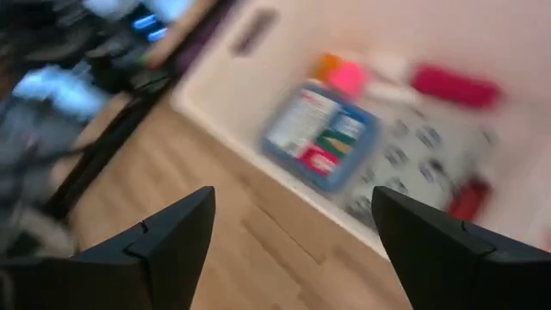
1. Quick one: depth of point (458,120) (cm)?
40.5 centimeters.
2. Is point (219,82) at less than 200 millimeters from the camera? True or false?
False.
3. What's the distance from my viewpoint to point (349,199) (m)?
0.433 meters.
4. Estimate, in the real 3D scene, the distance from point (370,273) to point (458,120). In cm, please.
25.6 centimeters.
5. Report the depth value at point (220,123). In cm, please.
43.2 centimeters.
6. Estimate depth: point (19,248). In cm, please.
72.9 centimeters.
